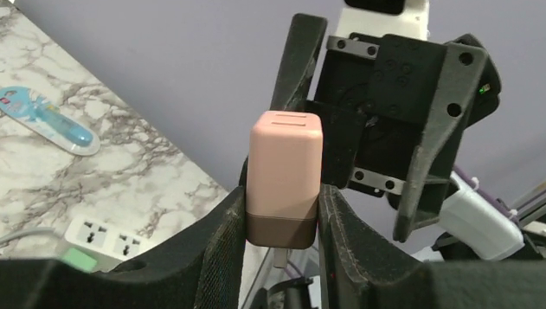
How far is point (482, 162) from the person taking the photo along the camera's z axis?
68.7 cm

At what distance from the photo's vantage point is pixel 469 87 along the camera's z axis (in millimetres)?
189

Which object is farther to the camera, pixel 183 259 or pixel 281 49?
pixel 281 49

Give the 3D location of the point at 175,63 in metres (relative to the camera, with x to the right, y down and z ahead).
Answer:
(-0.199, -0.187, 0.781)

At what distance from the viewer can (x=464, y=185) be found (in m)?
0.38

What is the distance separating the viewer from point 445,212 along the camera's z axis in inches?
15.43

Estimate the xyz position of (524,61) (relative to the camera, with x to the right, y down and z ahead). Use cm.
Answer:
(42.7, -15.9, 59.8)

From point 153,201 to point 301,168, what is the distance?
1.933 ft

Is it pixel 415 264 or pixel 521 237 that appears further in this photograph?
pixel 521 237

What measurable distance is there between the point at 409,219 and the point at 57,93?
2.355ft

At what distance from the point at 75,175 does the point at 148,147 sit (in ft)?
0.54

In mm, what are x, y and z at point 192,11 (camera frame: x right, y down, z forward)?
(-153, -274, 726)

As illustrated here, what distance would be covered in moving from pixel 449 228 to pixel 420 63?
0.27m

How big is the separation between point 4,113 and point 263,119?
2.029 ft

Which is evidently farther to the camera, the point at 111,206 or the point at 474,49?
the point at 111,206

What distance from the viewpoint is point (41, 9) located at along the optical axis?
814 mm

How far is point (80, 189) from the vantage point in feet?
1.96

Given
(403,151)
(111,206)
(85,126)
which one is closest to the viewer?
(403,151)

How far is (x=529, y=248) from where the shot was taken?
17.06 inches

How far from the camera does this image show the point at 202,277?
3.00 inches

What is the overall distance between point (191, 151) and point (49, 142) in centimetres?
29.3

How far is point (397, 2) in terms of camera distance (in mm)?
228

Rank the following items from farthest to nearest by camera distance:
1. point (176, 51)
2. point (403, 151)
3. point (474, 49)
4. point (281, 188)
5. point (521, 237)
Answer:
1. point (176, 51)
2. point (521, 237)
3. point (403, 151)
4. point (474, 49)
5. point (281, 188)
